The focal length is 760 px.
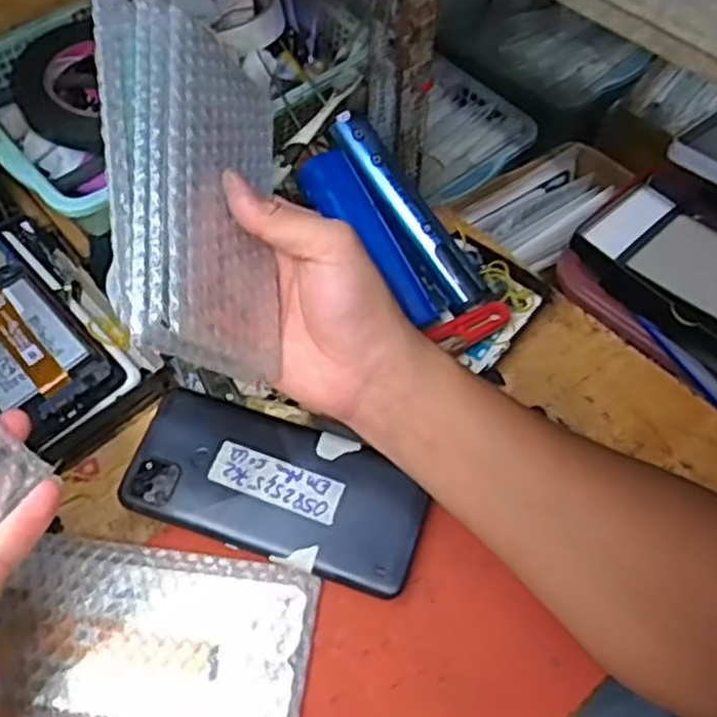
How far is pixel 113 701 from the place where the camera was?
0.372 metres

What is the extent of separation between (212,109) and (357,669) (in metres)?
0.286

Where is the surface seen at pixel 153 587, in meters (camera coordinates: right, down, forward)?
(-0.107, 0.118, 0.402)

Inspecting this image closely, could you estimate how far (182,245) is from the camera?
321mm

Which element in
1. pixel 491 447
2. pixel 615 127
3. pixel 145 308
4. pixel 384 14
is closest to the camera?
pixel 145 308

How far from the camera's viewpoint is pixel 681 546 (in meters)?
0.344

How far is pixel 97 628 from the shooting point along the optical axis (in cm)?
38.9

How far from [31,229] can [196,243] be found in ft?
0.804

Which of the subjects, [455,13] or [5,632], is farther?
[455,13]

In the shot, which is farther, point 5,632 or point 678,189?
point 678,189

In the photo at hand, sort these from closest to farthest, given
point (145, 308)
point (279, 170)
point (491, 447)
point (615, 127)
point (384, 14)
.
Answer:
point (145, 308)
point (491, 447)
point (384, 14)
point (279, 170)
point (615, 127)

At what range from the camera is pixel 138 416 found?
1.533 feet

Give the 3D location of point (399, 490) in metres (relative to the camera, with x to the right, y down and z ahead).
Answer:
(0.023, 0.073, 0.425)

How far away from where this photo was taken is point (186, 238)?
325 millimetres

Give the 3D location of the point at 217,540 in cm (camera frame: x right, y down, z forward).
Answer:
(-7.6, 9.7, 41.4)

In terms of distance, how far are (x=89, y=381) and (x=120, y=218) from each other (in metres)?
0.139

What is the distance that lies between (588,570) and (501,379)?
153 mm

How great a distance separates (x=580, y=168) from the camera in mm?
696

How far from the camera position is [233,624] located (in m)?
0.394

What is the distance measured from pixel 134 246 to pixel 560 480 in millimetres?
220

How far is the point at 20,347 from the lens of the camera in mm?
446

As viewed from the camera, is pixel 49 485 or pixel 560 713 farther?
pixel 560 713

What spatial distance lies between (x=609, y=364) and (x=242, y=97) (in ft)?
0.904
